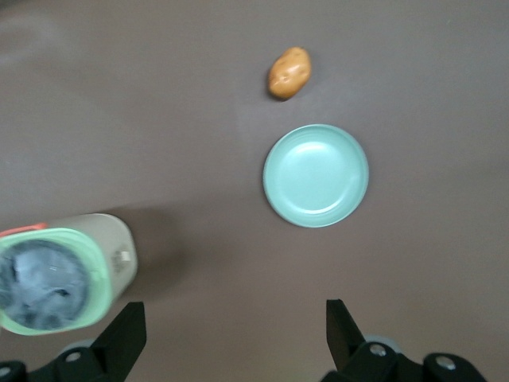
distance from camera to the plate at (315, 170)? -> 23.5 in.
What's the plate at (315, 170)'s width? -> 8.0 in.
